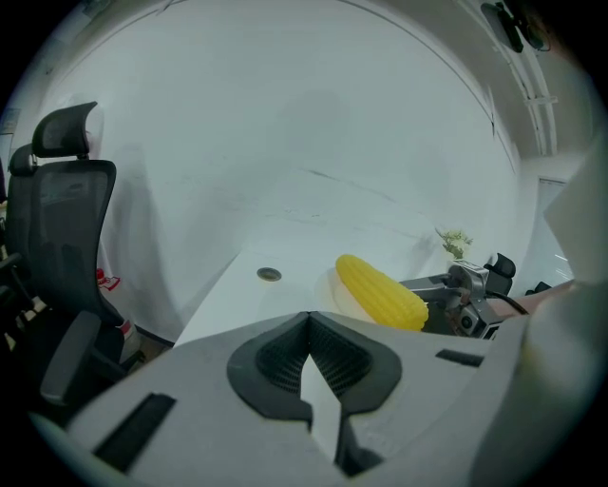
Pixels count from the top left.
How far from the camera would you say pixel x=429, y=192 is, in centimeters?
50.4
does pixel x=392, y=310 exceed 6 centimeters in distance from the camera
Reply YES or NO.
YES
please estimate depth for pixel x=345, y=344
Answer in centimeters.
6.7
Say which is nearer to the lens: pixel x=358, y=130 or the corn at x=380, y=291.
corn at x=380, y=291
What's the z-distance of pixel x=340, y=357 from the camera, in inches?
2.7
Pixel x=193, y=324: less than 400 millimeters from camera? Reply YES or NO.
YES
